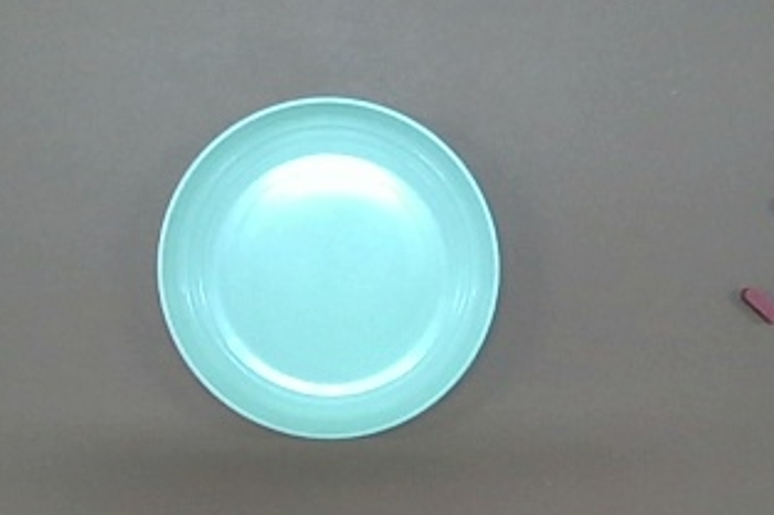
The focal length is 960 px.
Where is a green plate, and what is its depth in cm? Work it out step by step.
Pixel: (326, 235)
Endpoints: (158, 268), (499, 268)
Apparent size = 499 - 158 = 341 px
True size ≈ 19.7 cm
Distance = focal length * true size / apparent size = 960 * 19.7 / 341 = 55.5 cm
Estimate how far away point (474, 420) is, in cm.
59.2
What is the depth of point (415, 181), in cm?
56.3
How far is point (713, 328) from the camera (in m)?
0.589
